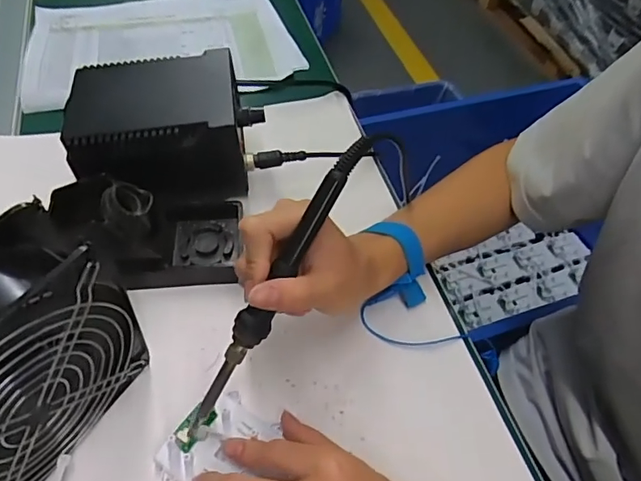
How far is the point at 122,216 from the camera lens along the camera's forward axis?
1.194ft

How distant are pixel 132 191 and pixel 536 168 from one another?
0.325m

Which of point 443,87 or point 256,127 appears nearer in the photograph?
point 256,127

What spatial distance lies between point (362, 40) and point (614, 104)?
1378 millimetres

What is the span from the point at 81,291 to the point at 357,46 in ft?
4.922

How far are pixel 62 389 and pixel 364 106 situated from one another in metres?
1.044

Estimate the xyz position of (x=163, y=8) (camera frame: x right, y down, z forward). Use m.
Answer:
(-0.205, -0.303, 0.648)

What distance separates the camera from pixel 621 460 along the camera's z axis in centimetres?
42.2

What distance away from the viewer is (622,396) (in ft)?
1.286

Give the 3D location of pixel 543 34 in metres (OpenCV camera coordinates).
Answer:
(0.685, -0.633, 1.526)

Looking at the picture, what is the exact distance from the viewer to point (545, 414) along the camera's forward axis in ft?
1.661

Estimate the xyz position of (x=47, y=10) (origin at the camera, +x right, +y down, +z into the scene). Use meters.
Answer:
(-0.339, -0.286, 0.617)

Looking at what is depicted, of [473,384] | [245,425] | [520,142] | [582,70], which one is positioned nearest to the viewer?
[245,425]

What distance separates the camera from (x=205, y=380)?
36.3 cm

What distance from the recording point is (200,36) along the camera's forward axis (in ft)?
2.073

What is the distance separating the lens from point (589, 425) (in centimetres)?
44.4

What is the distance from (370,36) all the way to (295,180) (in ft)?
4.199

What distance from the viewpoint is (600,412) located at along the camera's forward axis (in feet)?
1.420

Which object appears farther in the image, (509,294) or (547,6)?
(547,6)

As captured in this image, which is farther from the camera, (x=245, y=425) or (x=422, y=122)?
(x=422, y=122)

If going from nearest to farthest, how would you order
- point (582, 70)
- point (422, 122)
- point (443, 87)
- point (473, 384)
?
point (473, 384) < point (422, 122) < point (443, 87) < point (582, 70)

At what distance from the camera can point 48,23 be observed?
0.604m

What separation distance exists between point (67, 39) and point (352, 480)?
0.591 m
